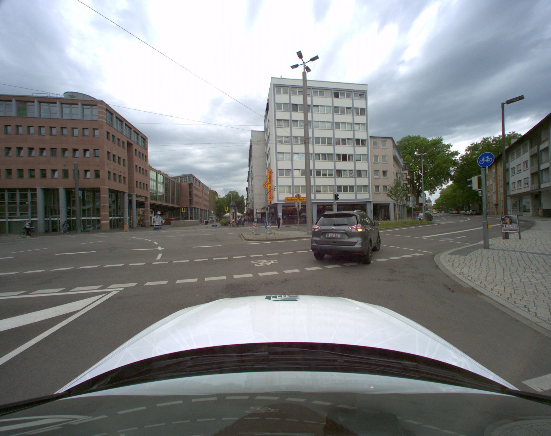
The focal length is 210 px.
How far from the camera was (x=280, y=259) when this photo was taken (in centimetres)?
735

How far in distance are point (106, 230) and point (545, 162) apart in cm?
6452

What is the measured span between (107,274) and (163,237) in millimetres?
13476

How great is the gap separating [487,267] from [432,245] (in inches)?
187

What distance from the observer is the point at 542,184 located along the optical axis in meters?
29.5

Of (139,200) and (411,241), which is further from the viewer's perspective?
(139,200)

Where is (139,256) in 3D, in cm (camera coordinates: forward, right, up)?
(854, -580, -162)

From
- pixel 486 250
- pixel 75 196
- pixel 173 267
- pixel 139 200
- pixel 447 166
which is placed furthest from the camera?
pixel 447 166

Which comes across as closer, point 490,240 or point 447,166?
point 490,240

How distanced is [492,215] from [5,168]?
8789cm

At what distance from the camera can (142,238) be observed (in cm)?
1734

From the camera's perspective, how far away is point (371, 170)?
3801 cm

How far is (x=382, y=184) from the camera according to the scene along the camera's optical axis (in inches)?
1514

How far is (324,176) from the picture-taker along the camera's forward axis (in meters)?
36.3

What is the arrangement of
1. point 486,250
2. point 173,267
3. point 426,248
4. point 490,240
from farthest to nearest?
point 490,240, point 426,248, point 486,250, point 173,267

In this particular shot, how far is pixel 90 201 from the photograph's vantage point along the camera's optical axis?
111ft

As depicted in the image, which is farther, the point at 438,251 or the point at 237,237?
the point at 237,237

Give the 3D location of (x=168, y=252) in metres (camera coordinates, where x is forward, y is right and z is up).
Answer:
(9.58, -5.15, -1.62)

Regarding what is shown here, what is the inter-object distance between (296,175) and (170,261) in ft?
99.3

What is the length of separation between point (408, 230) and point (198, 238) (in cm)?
1774

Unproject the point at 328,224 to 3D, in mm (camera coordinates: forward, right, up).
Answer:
(6345, 1501, -239)

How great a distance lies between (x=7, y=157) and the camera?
30062 millimetres

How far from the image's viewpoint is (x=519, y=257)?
6695mm
